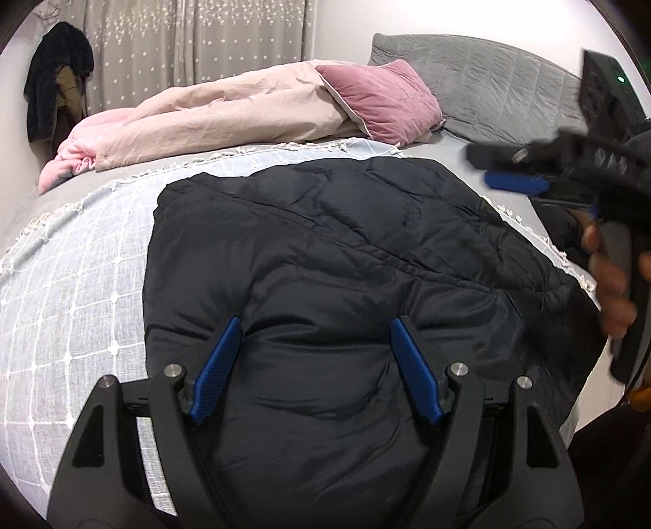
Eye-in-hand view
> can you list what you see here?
black puffy item, checked throw, beige duvet, pink pillow, grey headboard, curtain, hanging dark clothes, grippers, a hand
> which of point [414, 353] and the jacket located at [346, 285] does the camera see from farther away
the jacket located at [346, 285]
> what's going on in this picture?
a gripper with blue pads is over a black puffy quilted item on a bed, with another gripper device held in a hand on the right and bedding and a pink pillow behind.
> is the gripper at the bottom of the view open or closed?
it's open
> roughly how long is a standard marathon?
about 42 km
